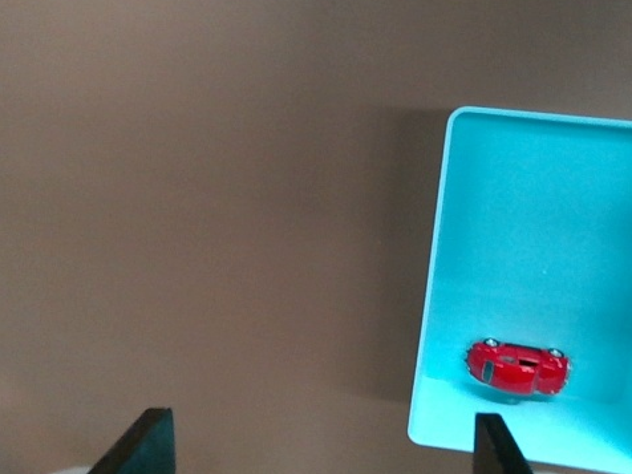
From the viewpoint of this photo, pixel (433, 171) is 481 mm away.
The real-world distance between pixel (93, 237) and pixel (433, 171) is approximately 368 mm.
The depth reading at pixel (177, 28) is 491 mm.
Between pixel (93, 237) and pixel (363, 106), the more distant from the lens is pixel (93, 237).
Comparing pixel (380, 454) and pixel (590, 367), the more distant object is pixel (380, 454).
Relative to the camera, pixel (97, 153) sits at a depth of 546 mm.
